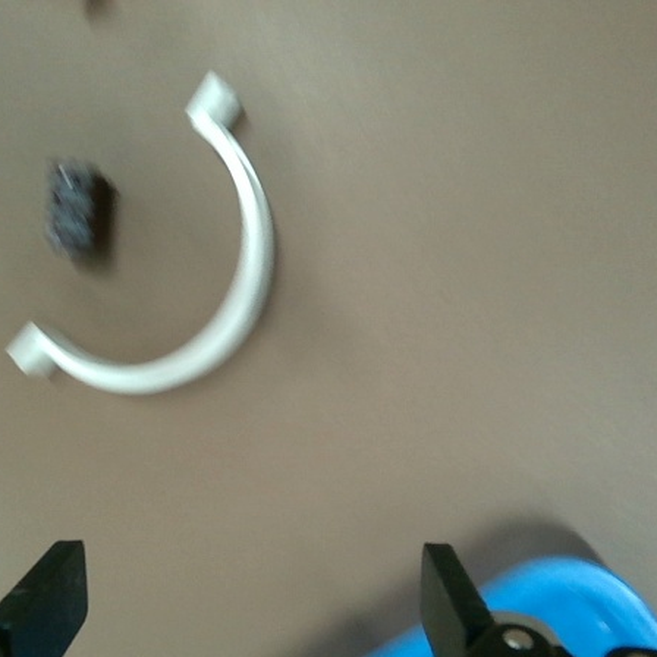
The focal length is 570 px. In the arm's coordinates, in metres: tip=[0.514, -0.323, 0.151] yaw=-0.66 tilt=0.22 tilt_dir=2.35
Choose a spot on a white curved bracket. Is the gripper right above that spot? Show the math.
White curved bracket: at (257, 250)
Going straight down, the gripper lands at: (333, 451)
Gap right in the picture ≈ -0.034 m
Gap up in the picture ≈ 0.110 m
Picture right, in the arm's axes = (cos(yaw), sin(yaw)) = (cos(-0.66), sin(-0.66)) = (0.790, -0.613)
Picture up, in the arm's axes = (-sin(yaw), cos(yaw)) = (0.613, 0.790)
Move = gap right · picture right + gap up · picture up = -0.034 · (0.790, -0.613) + 0.110 · (0.613, 0.790) = (0.041, 0.108) m
Goal = tip + move = (0.514, -0.323) + (0.041, 0.108) = (0.555, -0.215) m
Length of the move = √(0.041² + 0.108²) = 0.116 m
Lined up (within 0.02 m)? 0.116 ≥ 0.02, so no
